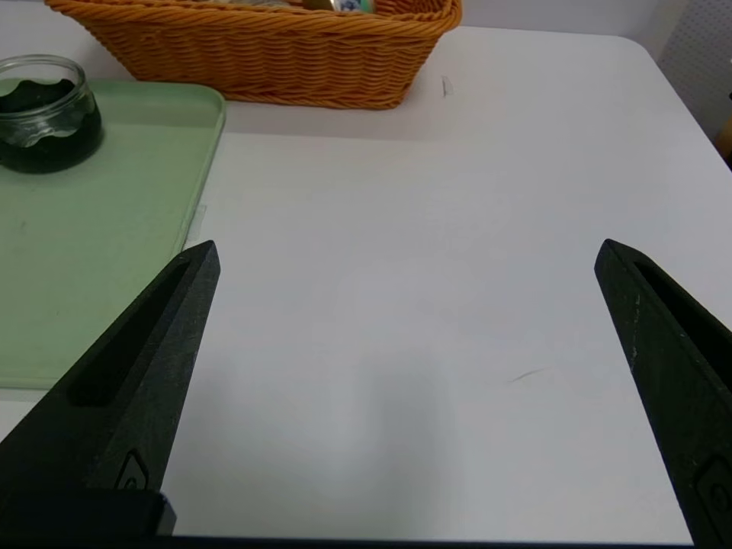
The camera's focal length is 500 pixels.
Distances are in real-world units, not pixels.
The Euclidean distance from the spot at (640, 459) to the spot at (473, 237) measures 16.0 cm.
The Euclidean distance from the spot at (56, 402) to the spot at (50, 382) measures 20.3 cm.
The Euclidean distance from the spot at (695, 172) to the spot at (91, 122) measures 45.7 cm.
The range from the camera to the spot at (91, 122) is 35.0 cm.
From the viewpoint of this photo, the spot at (473, 237) is 33.2 cm away.
In camera coordinates, the spot at (723, 389) has a depth of 7.9 cm.
Looking at the spot at (640, 459) and the spot at (56, 402), the one further back is the spot at (640, 459).
The z-distance from the camera to the spot at (50, 382) is 24.3 cm.
